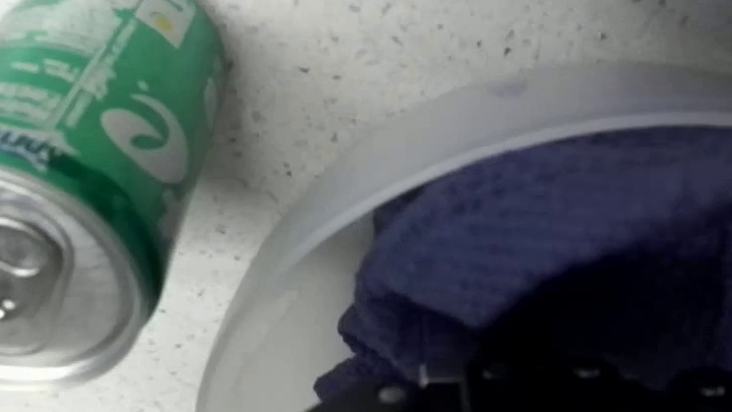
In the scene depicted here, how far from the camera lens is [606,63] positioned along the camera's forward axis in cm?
20.3

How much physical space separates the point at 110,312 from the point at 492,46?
131mm

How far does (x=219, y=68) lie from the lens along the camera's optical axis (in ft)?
0.66

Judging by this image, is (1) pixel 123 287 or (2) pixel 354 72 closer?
(1) pixel 123 287

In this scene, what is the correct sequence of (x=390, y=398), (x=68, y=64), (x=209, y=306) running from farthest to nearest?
(x=209, y=306)
(x=68, y=64)
(x=390, y=398)

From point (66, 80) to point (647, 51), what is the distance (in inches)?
6.14

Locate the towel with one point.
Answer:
[582,209]

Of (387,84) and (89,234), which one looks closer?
(89,234)

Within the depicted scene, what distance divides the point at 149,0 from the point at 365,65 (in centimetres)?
6.4

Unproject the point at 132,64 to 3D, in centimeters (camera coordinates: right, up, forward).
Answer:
(-4.8, 2.9, 15.6)

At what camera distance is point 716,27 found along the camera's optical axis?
21.1cm

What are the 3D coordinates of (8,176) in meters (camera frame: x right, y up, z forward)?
(-0.057, 0.005, 0.119)

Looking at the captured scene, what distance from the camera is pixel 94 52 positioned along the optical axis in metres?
0.15

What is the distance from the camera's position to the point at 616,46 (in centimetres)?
21.5

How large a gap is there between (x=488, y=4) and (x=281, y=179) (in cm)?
8.2

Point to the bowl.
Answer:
(264, 318)

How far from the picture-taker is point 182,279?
0.864ft

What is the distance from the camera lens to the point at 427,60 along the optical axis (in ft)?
0.71

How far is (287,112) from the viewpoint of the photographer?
0.23 meters

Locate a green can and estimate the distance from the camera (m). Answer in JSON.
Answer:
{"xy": [42, 137], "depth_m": 0.125}
